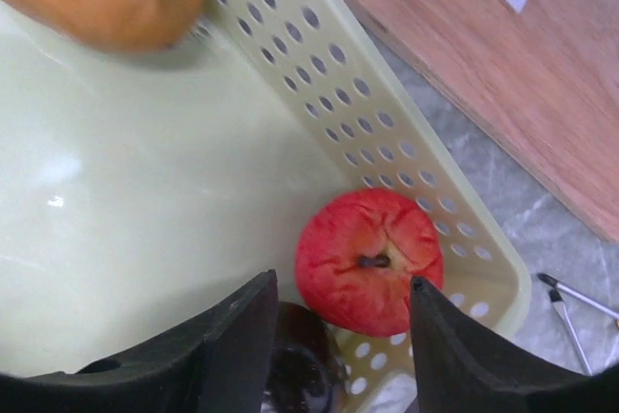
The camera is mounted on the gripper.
Operator: 1.7 in forward along the gripper axis — would that still leave it short of the wrinkled red apple?
Robot: No.
Operator: With respect to the gripper, is the food @ column 305, row 392 located on the left or on the right?
Robot: Left.
